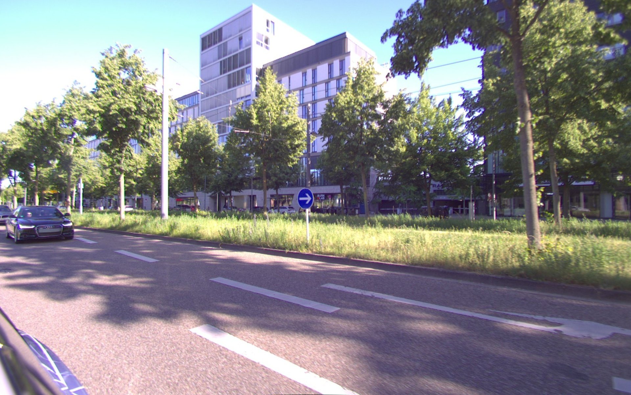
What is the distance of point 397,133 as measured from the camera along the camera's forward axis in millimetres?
19881

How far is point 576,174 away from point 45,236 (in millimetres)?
30288

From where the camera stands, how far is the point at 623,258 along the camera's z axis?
5.31 m

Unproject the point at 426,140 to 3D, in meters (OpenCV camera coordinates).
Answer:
(10.51, -4.96, 29.64)

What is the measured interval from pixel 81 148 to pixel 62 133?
2460mm

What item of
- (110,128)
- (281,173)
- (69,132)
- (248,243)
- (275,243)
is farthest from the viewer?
(281,173)

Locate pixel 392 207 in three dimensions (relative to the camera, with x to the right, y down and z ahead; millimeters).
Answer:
(14780, 1956, 59248)

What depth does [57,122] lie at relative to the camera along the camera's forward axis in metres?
23.6

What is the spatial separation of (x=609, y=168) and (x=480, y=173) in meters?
26.0

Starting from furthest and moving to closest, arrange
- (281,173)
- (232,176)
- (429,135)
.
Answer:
(232,176) > (281,173) > (429,135)

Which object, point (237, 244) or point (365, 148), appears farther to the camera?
point (365, 148)

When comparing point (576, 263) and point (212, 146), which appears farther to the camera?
point (212, 146)

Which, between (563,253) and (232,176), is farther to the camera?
(232,176)

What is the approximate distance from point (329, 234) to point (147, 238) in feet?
26.8

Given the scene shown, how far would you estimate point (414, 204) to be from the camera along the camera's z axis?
5120 centimetres

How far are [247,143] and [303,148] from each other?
214 inches

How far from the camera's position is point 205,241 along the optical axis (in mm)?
11481

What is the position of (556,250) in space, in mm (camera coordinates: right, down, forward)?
(4577, 985, 6107)

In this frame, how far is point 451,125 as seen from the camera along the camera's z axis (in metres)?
28.2

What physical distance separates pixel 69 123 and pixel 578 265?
99.3 feet

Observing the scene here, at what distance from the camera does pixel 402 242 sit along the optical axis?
825cm

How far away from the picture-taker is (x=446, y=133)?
27609mm

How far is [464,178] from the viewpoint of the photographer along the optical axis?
27679 mm
